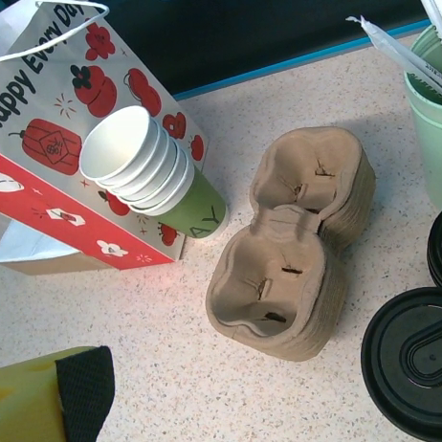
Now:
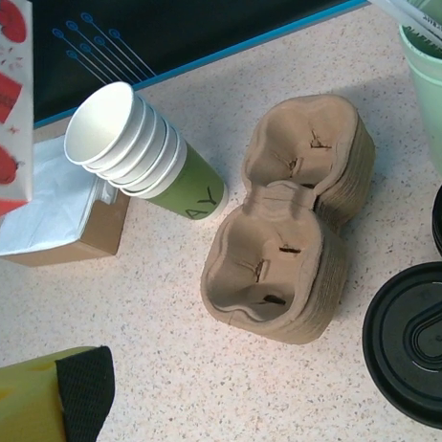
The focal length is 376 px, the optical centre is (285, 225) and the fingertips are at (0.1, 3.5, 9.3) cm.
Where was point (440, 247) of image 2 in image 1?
[434, 274]
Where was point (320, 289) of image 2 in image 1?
[321, 308]
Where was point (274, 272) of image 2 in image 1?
[275, 290]
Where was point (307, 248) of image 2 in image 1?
[310, 269]
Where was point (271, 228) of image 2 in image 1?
[275, 248]
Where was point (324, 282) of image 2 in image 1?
[325, 302]
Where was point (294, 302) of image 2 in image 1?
[296, 320]
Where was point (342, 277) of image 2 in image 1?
[340, 299]
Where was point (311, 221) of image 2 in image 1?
[315, 244]
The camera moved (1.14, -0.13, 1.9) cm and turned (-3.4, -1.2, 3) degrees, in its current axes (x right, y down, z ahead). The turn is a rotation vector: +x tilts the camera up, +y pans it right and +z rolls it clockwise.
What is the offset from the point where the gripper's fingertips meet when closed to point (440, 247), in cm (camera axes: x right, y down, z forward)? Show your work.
Match in image 1: (434, 274)
Lens distortion: small
Without the rotation = (434, 274) rotated by (3.4, 1.2, -3) degrees = (444, 244)
Parallax in x = 444 - 440 = 4 px, too small to triangulate
Depth by eye ~ 28.4 cm
Right of the camera = (x - centre x) * depth / focal length = (440 - 285) * 28.4 / 376 = 11.7 cm
Down from the camera = (y - centre y) * depth / focal length = (247 - 225) * 28.4 / 376 = 1.7 cm
From the fingertips = (right, down, depth) - fingertips = (11.7, 1.7, 28.4) - (0.1, 3.5, 9.3) = (11.6, -1.8, 19.1) cm
Is that point where the fingertips would close? no
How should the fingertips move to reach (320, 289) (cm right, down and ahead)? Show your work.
Match in image 1: (321, 308)
Lens distortion: small
Without the rotation = (321, 308) rotated by (3.4, 1.2, -3) degrees = (332, 283)
Parallax in x = 332 - 320 = 12 px
Pixels from centre = 332 - 285 = 47 px
Depth = (focal length * move right - pixels from centre * move ahead) / parallax = (376 * 1.14 - 47 * 1.9) / 12 = (428.64 - 89.3) / 12 = 339.34 / 12 = 28.3 cm
Right of the camera = (x - centre x) * depth / focal length = (320 - 285) * 28.3 / 376 = 2.6 cm
Down from the camera = (y - centre y) * depth / focal length = (289 - 225) * 28.3 / 376 = 4.8 cm
From the fingertips = (right, down, depth) - fingertips = (2.6, 4.8, 28.3) - (0.1, 3.5, 9.3) = (2.5, 1.3, 19.0) cm
Is that point where the fingertips would close? no
